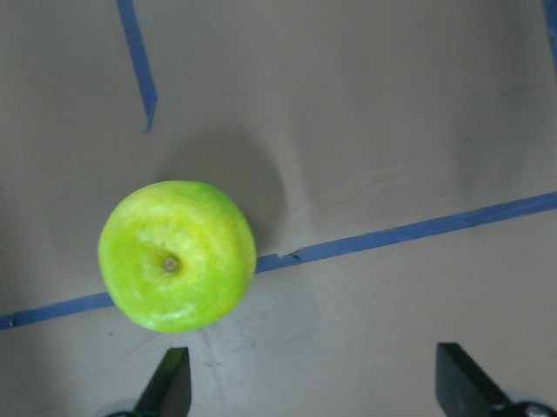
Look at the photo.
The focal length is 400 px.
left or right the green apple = Left.
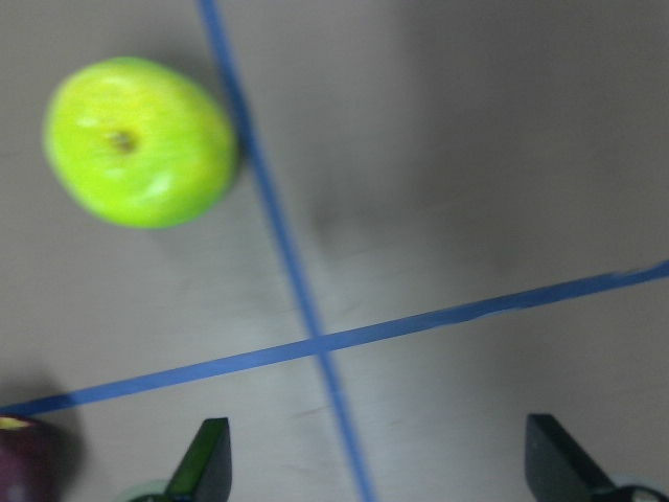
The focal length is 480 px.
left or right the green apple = Left.
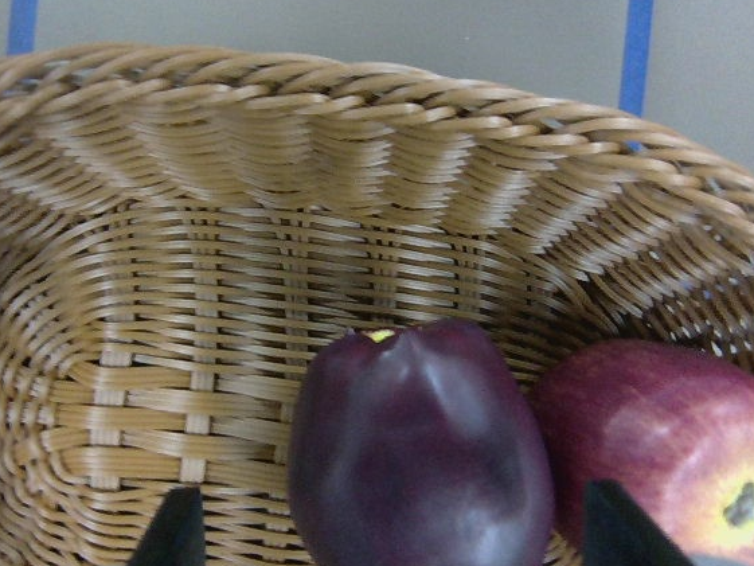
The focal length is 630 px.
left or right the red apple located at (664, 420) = Right.
